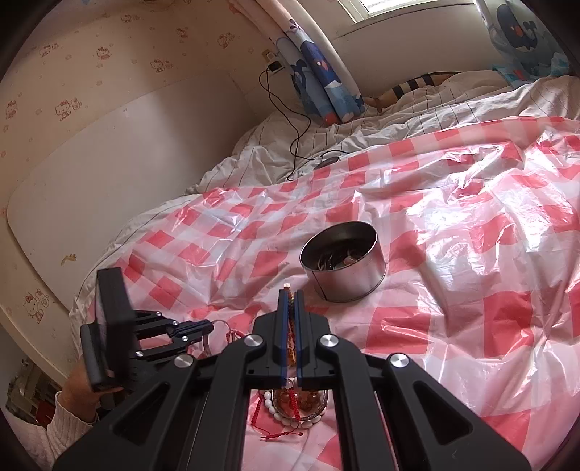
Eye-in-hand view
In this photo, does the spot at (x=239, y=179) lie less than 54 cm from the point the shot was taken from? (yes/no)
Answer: no
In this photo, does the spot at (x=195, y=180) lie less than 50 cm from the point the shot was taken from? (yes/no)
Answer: no
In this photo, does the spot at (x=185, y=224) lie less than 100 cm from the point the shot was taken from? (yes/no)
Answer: yes
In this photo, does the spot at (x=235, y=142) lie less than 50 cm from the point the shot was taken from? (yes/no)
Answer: no
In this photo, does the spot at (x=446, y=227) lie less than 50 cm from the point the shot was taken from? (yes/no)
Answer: yes
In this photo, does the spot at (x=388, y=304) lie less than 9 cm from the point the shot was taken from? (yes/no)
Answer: no
